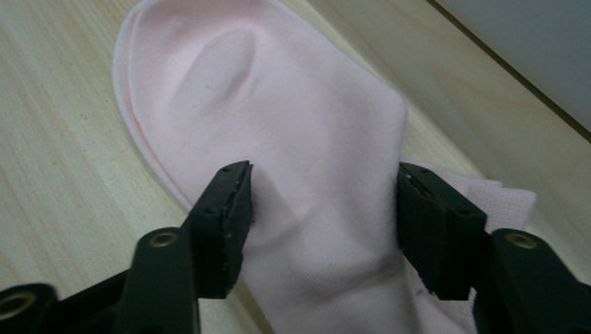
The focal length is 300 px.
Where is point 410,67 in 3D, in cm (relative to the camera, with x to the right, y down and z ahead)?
(4.9, -4.2, 12.9)

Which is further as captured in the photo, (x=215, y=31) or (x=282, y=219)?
(x=215, y=31)

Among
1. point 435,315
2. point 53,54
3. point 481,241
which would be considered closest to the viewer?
point 481,241

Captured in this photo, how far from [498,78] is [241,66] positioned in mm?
106

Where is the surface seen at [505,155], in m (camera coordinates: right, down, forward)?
(0.082, -0.005, 0.117)

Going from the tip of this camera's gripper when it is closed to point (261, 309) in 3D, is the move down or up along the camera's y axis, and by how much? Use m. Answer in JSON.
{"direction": "down", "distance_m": 0.036}

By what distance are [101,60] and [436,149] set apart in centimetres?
14.6

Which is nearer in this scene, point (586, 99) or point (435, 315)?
point (435, 315)

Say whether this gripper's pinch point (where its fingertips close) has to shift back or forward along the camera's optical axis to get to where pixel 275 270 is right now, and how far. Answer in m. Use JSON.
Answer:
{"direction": "back", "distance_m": 0.023}

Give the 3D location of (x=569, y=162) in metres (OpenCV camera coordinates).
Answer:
(0.106, -0.002, 0.116)

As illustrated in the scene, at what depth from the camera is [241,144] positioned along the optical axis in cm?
10.2

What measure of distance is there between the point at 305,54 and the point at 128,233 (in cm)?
9.1

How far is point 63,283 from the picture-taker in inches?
4.15

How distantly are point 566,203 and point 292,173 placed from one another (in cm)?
10.4

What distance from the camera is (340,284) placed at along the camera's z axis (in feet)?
0.29

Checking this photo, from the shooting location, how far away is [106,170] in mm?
117

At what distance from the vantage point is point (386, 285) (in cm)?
8.9

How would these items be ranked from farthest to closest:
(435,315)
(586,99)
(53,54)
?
1. (53,54)
2. (586,99)
3. (435,315)

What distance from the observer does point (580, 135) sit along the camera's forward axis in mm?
119

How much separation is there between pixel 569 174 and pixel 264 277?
0.396 feet

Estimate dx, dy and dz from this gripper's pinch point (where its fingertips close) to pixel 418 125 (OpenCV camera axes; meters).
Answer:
(0.041, -0.023, 0.009)

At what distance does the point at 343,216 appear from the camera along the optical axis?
9.3 centimetres

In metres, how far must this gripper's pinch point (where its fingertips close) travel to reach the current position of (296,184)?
0.02

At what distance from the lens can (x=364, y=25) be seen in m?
0.14

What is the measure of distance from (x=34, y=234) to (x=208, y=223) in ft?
0.30

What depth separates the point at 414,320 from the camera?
0.09 m
